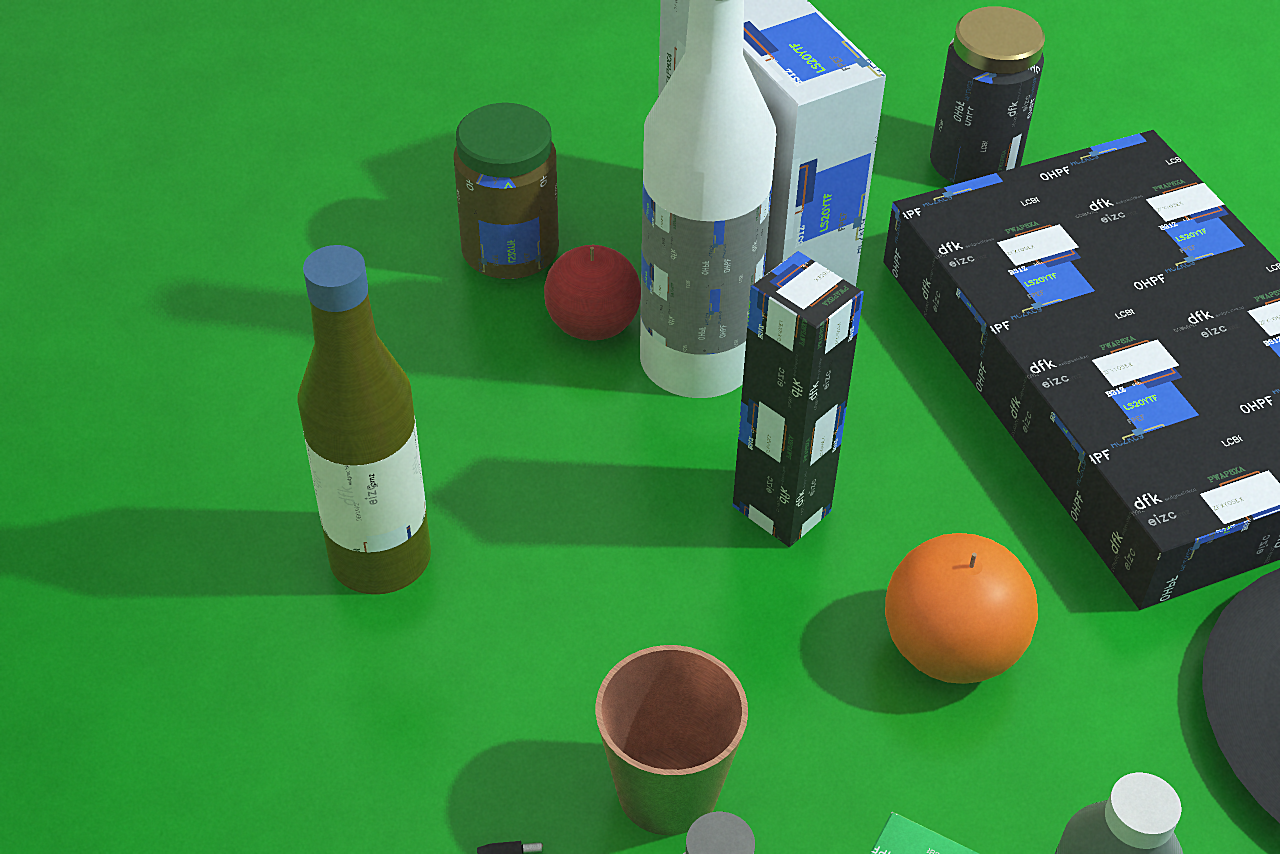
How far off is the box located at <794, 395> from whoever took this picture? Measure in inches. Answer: 37.5 inches.
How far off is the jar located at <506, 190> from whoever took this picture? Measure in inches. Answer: 44.4 inches.
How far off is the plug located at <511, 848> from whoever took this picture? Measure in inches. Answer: 35.5 inches.
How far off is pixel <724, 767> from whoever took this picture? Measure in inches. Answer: 34.3 inches.
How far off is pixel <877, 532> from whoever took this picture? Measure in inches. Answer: 41.4 inches.
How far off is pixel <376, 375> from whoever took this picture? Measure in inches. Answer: 35.6 inches.
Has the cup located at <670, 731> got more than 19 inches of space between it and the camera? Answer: Yes.
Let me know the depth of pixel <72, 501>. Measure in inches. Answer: 41.7 inches.
